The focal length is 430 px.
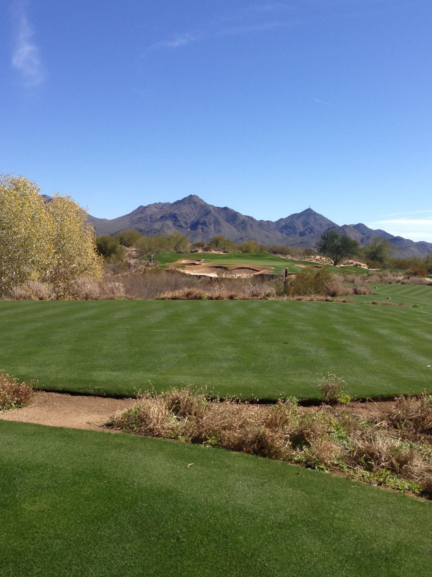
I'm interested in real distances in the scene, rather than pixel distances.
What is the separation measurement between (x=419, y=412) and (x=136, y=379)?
5115 mm

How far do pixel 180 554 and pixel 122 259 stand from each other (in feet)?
210

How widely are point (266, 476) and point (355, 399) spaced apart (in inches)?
141

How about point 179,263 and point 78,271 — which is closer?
point 78,271

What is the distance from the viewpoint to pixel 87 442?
5740 mm

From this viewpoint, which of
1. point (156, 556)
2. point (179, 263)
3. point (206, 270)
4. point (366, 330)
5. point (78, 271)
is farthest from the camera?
point (179, 263)

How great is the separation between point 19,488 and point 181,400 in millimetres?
2889

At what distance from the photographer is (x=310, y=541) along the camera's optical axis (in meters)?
3.87

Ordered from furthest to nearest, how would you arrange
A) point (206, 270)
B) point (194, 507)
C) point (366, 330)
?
1. point (206, 270)
2. point (366, 330)
3. point (194, 507)

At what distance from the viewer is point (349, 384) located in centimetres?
847

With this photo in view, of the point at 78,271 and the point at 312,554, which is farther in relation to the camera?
the point at 78,271

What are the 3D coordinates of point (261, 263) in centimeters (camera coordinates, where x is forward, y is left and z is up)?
(6302, -668, 366)

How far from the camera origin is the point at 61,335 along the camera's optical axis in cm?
1146

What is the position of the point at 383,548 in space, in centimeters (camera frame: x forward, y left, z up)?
(385, -147, -228)

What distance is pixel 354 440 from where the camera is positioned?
236 inches

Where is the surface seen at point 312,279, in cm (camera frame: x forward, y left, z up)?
(2969, -669, 63)

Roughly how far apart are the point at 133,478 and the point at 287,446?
2.20 m

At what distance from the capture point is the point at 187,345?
10.7 meters

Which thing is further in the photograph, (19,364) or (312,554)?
(19,364)

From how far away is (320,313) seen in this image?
15.5m

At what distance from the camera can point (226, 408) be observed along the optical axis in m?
6.69

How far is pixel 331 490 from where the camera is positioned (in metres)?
4.81

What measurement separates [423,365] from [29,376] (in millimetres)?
8479
